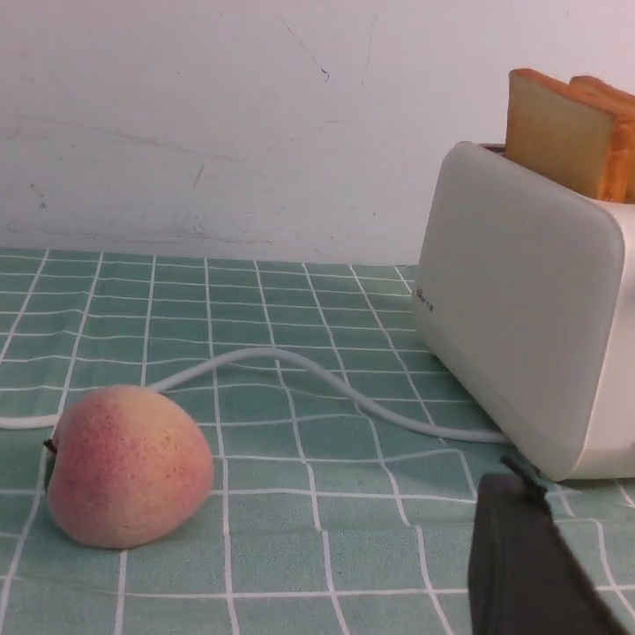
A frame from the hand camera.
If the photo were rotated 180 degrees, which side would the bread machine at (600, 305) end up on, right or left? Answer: left
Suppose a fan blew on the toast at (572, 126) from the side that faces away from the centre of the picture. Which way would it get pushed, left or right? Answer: left
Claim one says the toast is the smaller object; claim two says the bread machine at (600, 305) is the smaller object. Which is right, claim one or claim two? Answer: claim one
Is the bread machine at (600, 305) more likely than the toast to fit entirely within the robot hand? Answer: no
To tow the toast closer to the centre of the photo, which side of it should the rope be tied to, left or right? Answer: left
